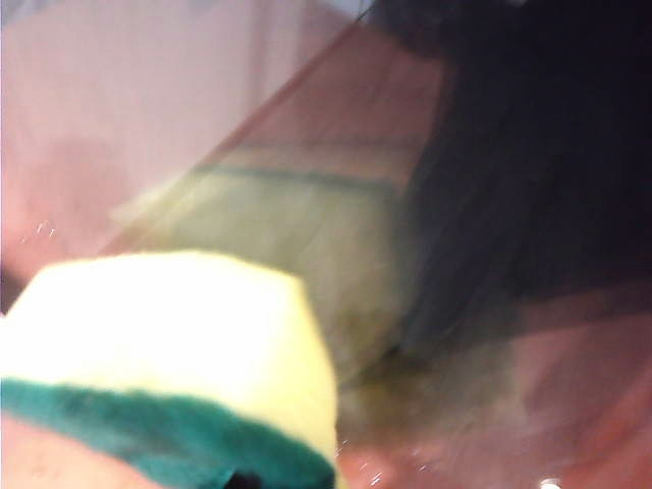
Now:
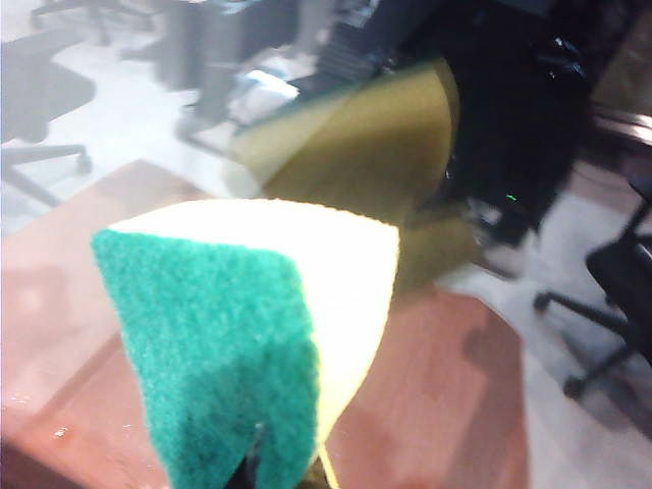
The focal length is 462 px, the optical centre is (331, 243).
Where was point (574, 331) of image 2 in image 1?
out of view
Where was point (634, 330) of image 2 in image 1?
out of view
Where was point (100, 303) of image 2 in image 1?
[141, 119]
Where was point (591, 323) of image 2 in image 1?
out of view
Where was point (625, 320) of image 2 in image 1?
out of view
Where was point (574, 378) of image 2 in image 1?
out of view
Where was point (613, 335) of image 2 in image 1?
out of view
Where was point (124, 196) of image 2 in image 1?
out of view
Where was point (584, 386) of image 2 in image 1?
out of view
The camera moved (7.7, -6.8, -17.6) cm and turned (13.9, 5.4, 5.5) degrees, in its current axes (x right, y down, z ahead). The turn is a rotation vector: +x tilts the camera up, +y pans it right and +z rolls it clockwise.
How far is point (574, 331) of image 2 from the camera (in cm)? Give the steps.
Same point in image 1: out of view, so can't triangulate
Depth by eye: about 177.3 cm
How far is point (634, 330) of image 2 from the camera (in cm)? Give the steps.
Same point in image 1: out of view, so can't triangulate
Depth by eye: about 151.9 cm
